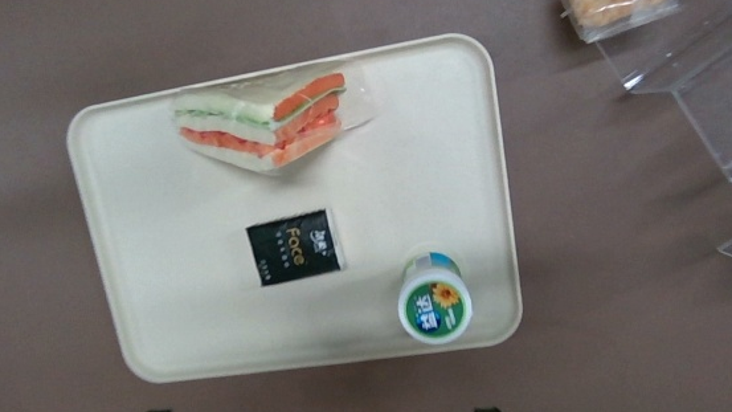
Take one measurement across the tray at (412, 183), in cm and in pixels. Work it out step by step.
Real span ≈ 38.2 cm
Edges: (99, 260), (506, 182)
Apparent span = √((506 - 99)² + (260 - 182)²) = 414 px
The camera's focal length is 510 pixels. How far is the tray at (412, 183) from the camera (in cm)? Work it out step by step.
Depth = focal length × real span / apparent span = 510 × 38.2 / 414 = 47.1 cm
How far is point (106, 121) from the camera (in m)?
0.459
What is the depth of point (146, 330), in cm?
49.5
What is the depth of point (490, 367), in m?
0.465
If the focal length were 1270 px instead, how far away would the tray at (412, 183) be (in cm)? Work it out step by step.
Depth = focal length × real span / apparent span = 1270 × 38.2 / 414 = 117.2 cm
